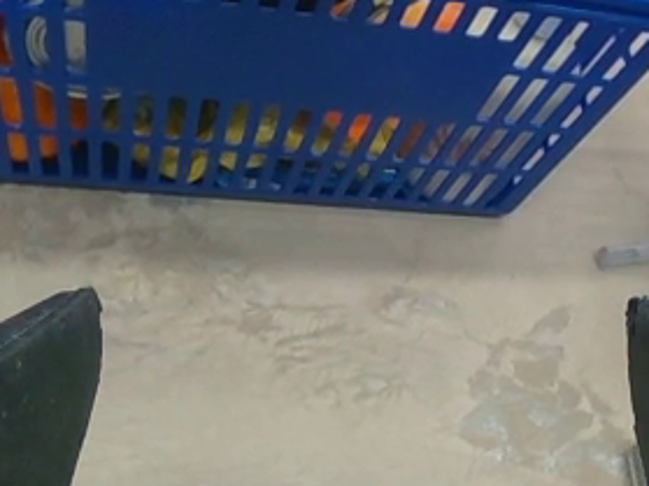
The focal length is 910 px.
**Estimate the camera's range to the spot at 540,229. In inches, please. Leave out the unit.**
22.5

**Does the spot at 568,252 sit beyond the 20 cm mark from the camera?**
Yes

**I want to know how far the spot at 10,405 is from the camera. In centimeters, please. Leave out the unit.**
11.9

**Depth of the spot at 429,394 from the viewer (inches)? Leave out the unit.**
19.2

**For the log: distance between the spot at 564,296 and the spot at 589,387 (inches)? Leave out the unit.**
2.3

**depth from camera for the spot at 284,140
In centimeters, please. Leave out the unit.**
48.3

